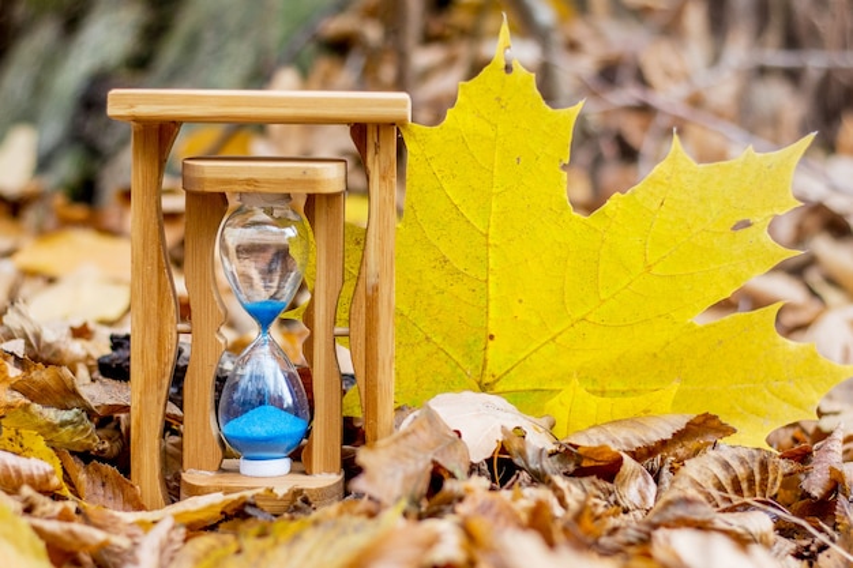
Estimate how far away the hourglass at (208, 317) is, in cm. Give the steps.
Opposite edges: (268, 90), (268, 510)
True size ~ 11.9 cm
Size in the image = 510 - 90 = 420 px
Focal length ~ 2130 px
Distance = focal length * true size / size in the image = 2130 * 11.9 / 420 = 60.4 cm
